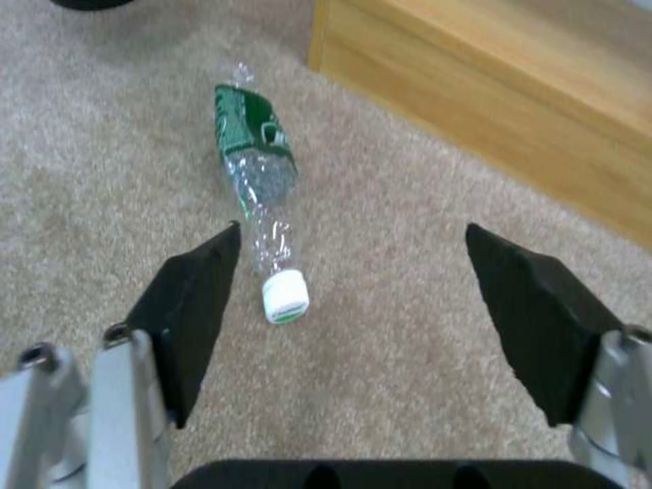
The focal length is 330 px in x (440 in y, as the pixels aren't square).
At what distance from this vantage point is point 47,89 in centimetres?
31.9

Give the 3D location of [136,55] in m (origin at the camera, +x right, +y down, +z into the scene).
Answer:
(-0.211, -0.156, 0.368)

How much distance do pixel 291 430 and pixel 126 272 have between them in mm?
151

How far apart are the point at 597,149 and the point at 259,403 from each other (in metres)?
0.394

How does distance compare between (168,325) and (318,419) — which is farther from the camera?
(318,419)

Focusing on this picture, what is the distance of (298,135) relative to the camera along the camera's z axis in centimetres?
36.2

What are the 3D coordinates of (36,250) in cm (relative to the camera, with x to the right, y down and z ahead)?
(-21.7, 0.5, 24.7)

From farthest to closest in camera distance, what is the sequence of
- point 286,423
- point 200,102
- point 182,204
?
point 200,102 → point 182,204 → point 286,423

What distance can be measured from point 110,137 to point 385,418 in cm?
30.3

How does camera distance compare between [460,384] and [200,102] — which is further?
[200,102]

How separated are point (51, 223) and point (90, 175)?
0.138 feet

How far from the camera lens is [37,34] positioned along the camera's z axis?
1.156 feet

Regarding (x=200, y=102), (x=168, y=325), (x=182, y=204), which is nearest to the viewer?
(x=168, y=325)

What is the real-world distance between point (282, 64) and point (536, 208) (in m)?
0.334

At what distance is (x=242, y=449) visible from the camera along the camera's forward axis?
0.705 feet

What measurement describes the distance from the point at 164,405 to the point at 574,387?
0.101 meters

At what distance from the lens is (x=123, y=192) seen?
0.281 m

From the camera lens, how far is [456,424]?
245 mm

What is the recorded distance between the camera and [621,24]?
0.453m

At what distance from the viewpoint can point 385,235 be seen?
0.319 metres

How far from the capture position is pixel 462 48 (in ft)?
1.140

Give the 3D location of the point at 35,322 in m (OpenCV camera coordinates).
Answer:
(-0.198, 0.042, 0.225)

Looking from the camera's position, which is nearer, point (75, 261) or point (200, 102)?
point (75, 261)
